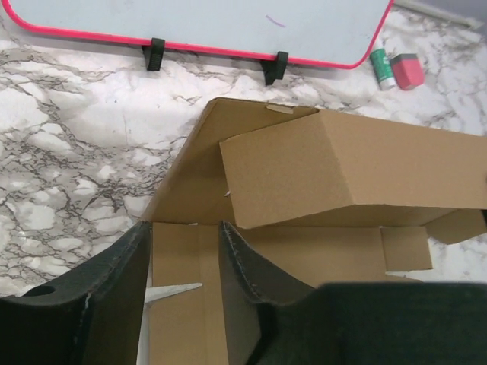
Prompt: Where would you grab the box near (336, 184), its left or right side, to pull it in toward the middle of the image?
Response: left

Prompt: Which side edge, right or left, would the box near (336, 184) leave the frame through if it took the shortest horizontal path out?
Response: right

